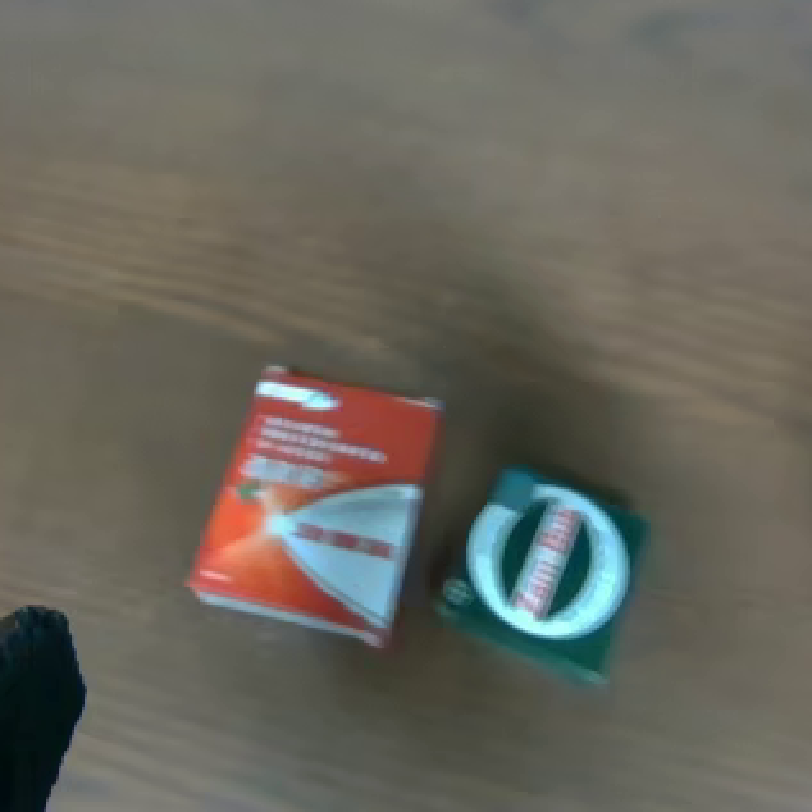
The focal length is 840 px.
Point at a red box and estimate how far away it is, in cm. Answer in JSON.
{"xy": [300, 559], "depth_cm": 29.3}
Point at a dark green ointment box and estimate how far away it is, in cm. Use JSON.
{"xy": [534, 592], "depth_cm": 29.7}
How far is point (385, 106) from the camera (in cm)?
44.1
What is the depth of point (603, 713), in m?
0.304
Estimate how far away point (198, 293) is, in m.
0.377
